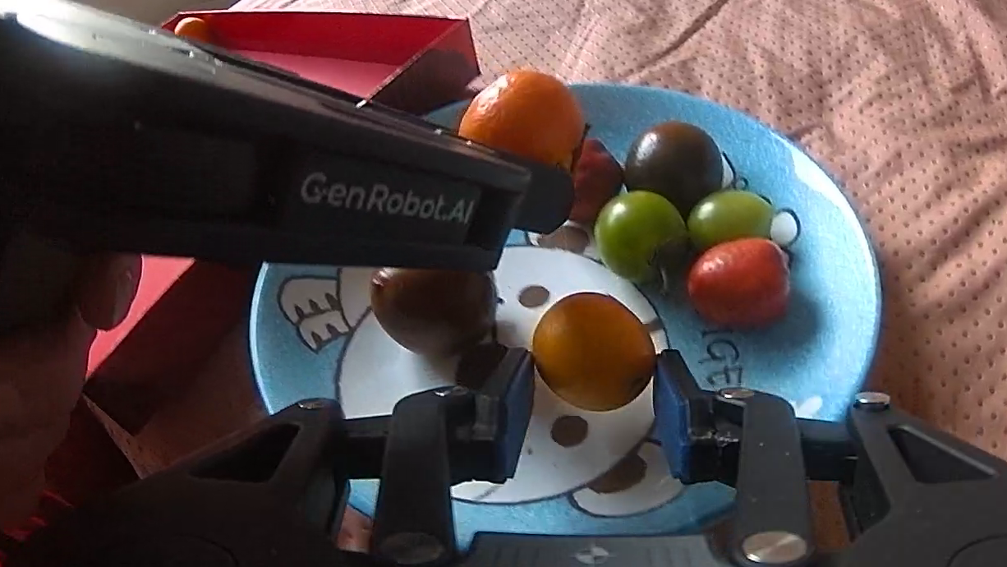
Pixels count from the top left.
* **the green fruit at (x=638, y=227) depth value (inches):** 8.0
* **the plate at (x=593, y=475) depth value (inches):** 6.4
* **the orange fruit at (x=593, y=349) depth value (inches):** 5.5
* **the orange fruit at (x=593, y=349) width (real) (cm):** 2.9
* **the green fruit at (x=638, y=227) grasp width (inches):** 1.1
